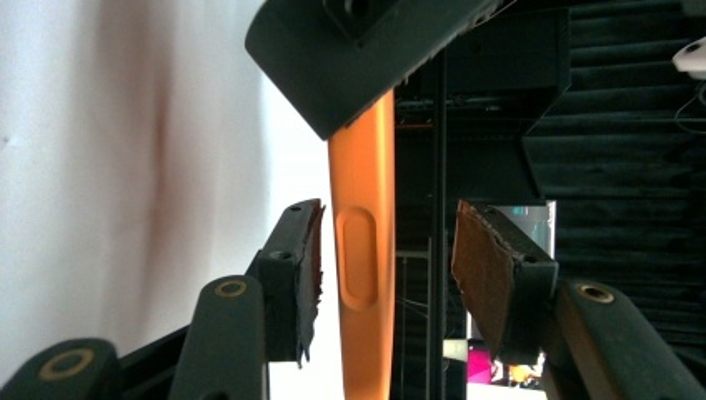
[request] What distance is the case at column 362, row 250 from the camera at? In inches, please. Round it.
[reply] Depth: 4 in.
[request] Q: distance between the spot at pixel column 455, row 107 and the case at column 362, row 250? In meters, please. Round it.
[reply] ~1.74 m
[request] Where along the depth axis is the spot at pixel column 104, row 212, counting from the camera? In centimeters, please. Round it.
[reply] Looks like 11 cm.
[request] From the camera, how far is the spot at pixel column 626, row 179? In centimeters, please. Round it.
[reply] Somewhere near 209 cm.
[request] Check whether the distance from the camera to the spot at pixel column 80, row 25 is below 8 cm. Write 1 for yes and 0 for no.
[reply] 0
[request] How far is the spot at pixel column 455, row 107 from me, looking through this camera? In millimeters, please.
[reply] The depth is 1712 mm.
